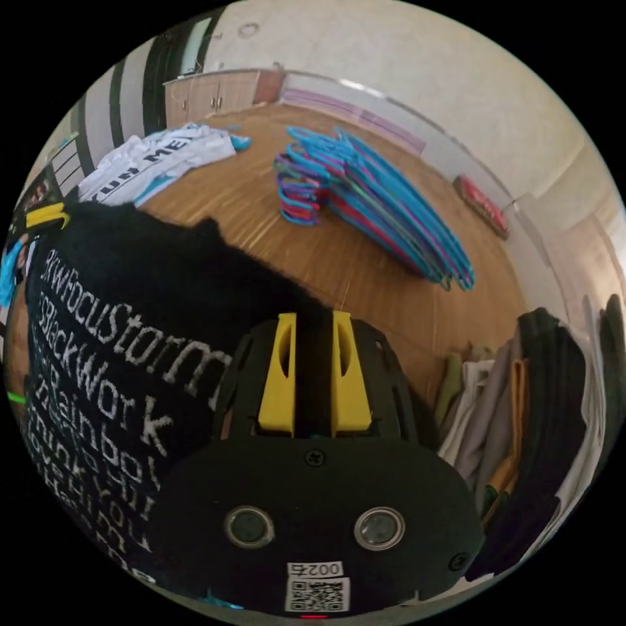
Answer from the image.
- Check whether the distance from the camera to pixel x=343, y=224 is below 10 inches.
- Nope
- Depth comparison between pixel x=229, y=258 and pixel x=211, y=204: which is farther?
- Pixel x=211, y=204
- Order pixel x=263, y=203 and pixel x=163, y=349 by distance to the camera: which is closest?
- Pixel x=163, y=349
